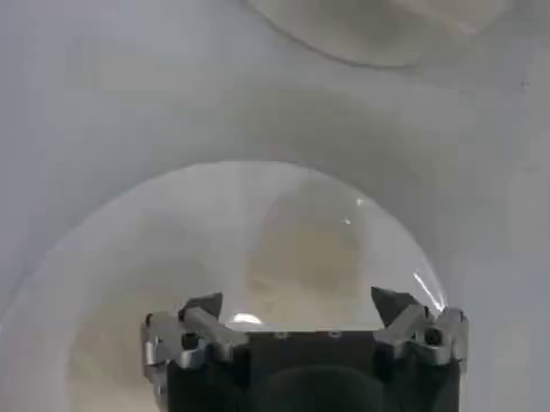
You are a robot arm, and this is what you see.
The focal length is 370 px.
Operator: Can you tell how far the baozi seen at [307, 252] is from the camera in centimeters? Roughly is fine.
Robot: The baozi seen at [307, 252] is at a depth of 26 centimetres.
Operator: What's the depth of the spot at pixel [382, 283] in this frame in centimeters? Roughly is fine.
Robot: The depth of the spot at pixel [382, 283] is 27 centimetres.
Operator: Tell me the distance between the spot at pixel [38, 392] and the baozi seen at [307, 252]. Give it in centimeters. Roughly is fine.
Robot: The baozi seen at [307, 252] lies at a distance from the spot at pixel [38, 392] of about 19 centimetres.
